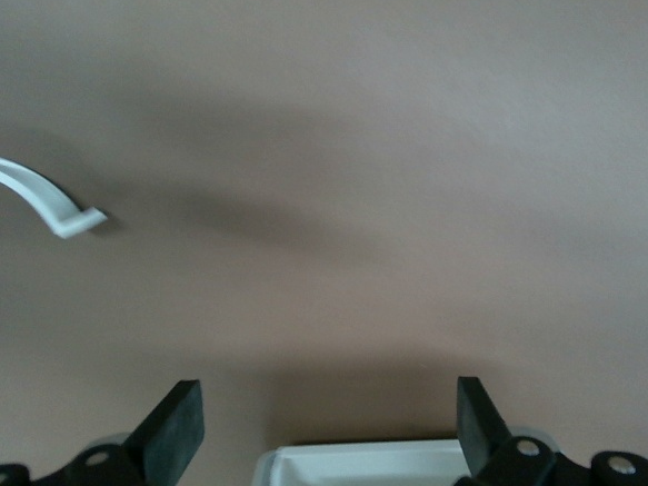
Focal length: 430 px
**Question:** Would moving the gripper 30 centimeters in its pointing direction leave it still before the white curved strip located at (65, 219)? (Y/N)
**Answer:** N.

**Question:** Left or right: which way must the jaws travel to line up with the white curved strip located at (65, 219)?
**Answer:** Easy: left.

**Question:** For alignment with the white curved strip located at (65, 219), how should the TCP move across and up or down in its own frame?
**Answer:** Move the gripper 21.6 centimeters to the left and 5.1 centimeters up.

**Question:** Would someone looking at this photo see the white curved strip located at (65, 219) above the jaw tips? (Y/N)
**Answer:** Y.

